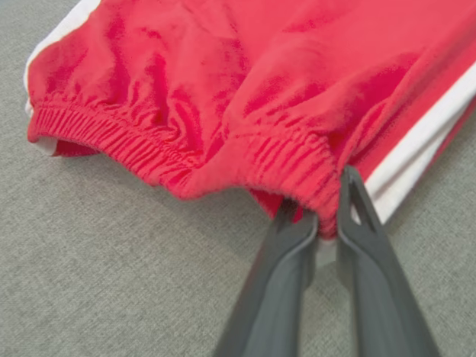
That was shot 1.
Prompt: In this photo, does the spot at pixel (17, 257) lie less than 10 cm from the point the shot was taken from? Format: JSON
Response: {"answer": false}

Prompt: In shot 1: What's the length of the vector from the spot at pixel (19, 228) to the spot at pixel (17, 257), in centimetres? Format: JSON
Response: {"answer_cm": 1.6}

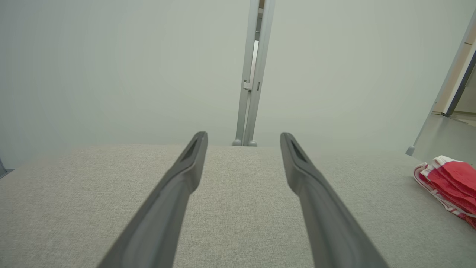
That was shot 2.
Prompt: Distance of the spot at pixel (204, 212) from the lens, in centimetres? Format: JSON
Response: {"answer_cm": 27.1}

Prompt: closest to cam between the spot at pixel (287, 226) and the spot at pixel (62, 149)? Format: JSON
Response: {"answer": "spot at pixel (287, 226)"}

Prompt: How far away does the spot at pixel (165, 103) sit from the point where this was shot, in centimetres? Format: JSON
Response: {"answer_cm": 70.0}

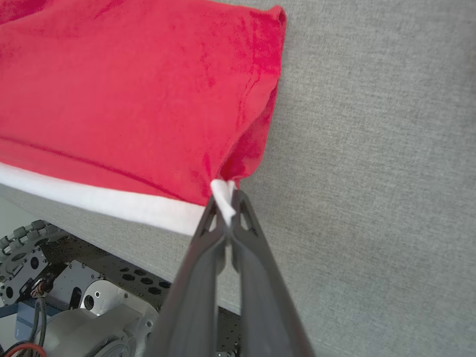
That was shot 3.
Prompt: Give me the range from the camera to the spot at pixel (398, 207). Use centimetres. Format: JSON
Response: {"answer_cm": 14.6}

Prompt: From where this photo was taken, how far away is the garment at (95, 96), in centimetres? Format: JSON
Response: {"answer_cm": 18.0}

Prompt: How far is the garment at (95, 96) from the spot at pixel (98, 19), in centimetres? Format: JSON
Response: {"answer_cm": 5.7}

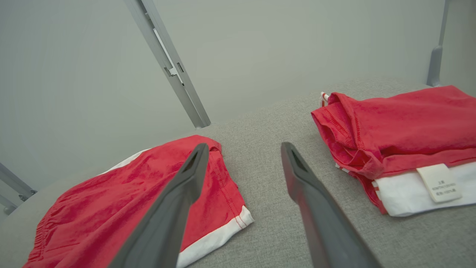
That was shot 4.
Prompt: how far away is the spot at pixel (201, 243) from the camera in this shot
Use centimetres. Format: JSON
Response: {"answer_cm": 19.0}

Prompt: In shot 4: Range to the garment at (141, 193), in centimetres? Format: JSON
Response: {"answer_cm": 23.1}

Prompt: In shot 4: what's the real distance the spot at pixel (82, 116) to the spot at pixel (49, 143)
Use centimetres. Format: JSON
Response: {"answer_cm": 23.6}

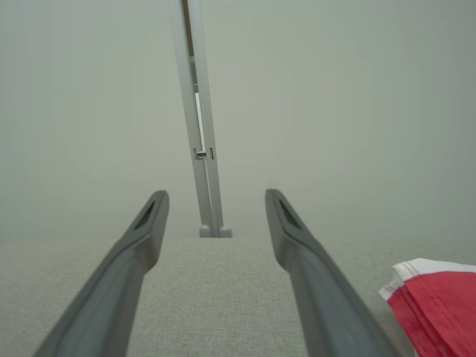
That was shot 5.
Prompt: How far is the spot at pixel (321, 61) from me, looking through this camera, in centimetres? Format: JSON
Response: {"answer_cm": 63.2}

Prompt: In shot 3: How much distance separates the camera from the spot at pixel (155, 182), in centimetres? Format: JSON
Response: {"answer_cm": 17.3}

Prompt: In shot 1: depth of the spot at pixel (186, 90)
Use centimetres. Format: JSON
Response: {"answer_cm": 21.0}

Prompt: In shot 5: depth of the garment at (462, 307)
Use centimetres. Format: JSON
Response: {"answer_cm": 21.9}

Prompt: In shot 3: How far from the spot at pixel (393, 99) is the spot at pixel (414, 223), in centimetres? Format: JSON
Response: {"answer_cm": 6.9}

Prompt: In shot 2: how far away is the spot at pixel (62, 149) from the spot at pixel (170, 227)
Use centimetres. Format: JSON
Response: {"answer_cm": 52.0}

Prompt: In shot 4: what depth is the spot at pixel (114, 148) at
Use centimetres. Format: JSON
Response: {"answer_cm": 82.1}

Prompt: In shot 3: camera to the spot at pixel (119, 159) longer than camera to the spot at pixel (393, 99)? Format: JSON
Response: {"answer": true}

